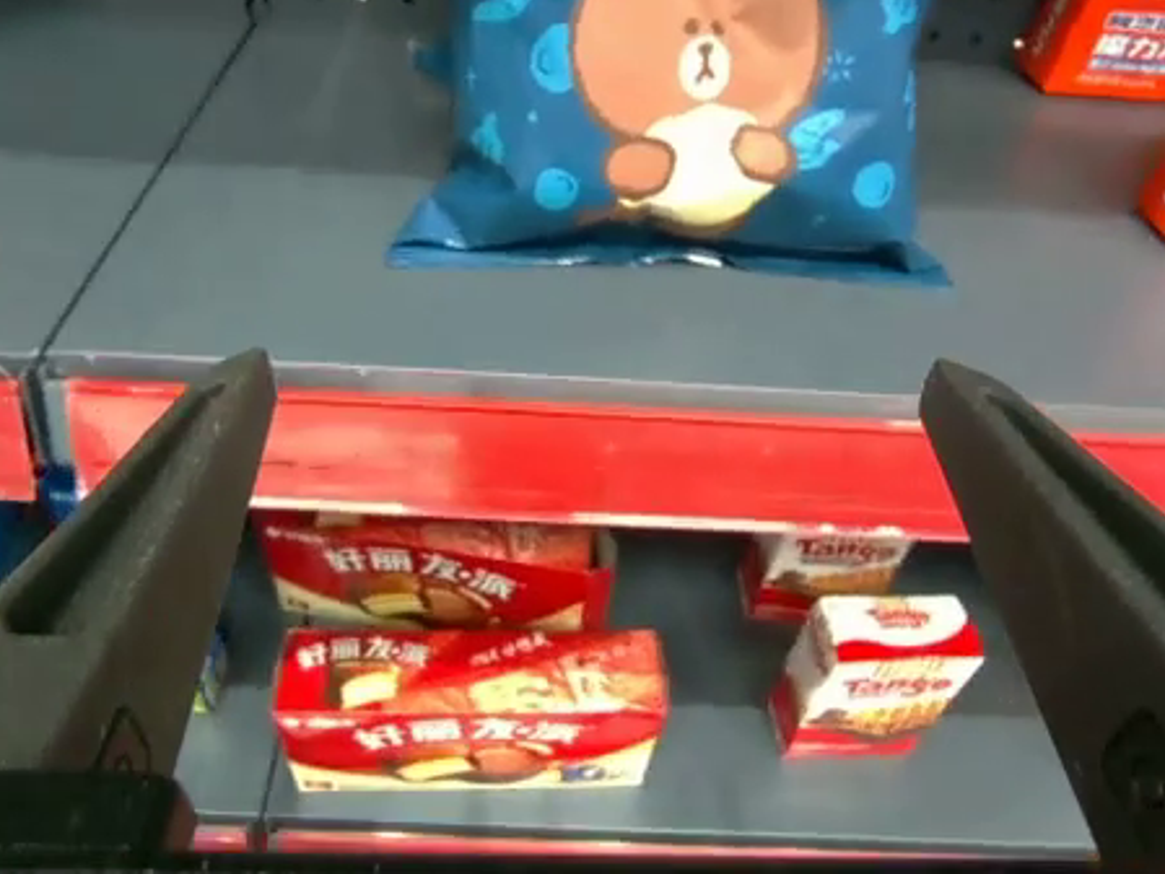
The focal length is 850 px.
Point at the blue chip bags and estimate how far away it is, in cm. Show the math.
Position in the image: (665, 71)
Edge pixels: (455, 112), (914, 112)
Span in pixels = 914 − 455 = 459 px
Real span ≈ 18.4 cm
Depth = focal length × real span / span in pixels = 850 × 18.4 / 459 = 34.1 cm
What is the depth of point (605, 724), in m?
0.52
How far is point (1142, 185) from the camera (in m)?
0.42
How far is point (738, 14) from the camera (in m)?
0.32
